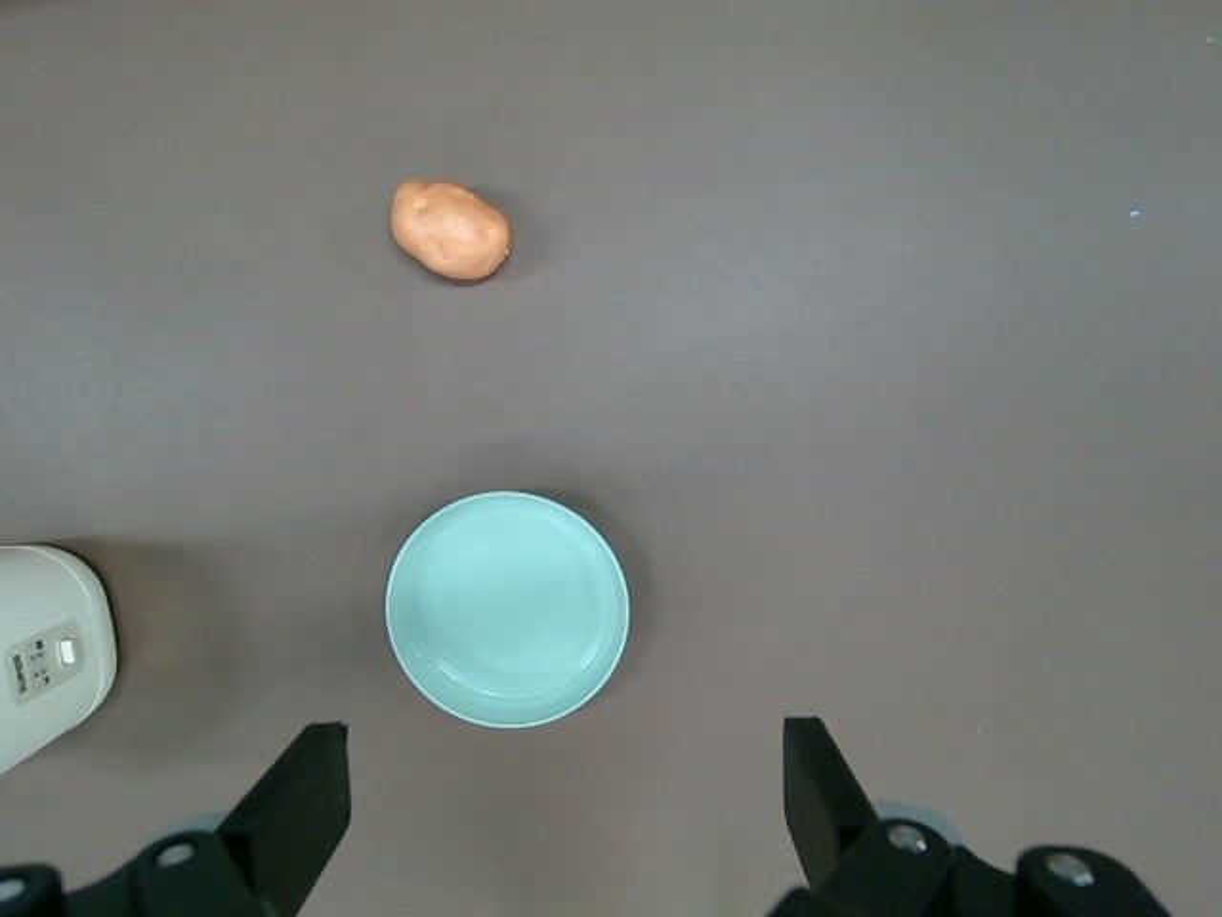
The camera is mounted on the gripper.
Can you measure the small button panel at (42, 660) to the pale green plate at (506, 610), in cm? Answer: about 34.2 cm
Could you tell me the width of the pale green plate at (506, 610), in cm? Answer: about 20.0 cm
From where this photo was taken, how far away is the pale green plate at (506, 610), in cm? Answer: about 62.1 cm
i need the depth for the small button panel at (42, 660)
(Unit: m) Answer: about 0.538 m
